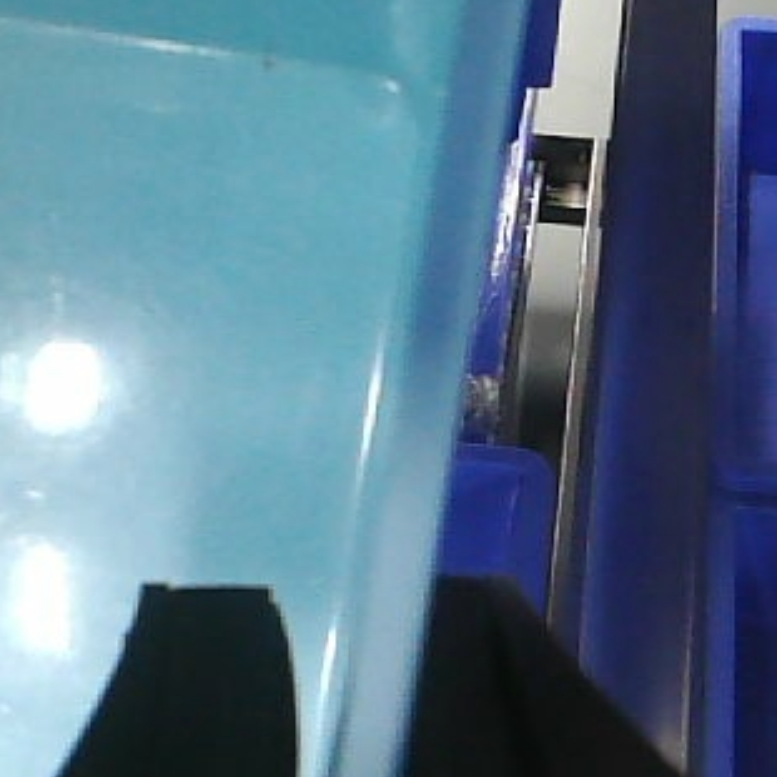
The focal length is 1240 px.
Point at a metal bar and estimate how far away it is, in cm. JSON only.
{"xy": [642, 507], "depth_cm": 39.6}
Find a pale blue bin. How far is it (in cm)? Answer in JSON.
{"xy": [6, 149], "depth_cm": 20.9}
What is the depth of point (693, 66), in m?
0.524
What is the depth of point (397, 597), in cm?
9.2
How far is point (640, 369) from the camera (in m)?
0.425
